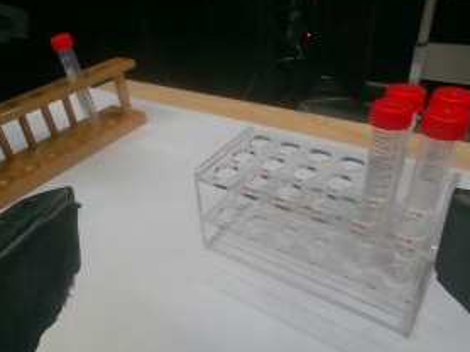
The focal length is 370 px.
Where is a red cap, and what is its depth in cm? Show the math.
Location: (389, 110)
Endpoints: (371, 111), (413, 116)
Span in pixels = sqrt((413 - 371)^2 + (116 - 111)^2) = 42 px
True span: about 2.1 cm
Distance from the camera = focal length * true span / span in pixels = 370 * 2.1 / 42 = 18.5 cm
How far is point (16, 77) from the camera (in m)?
1.180
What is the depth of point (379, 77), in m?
2.005
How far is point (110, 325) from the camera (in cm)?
24.4
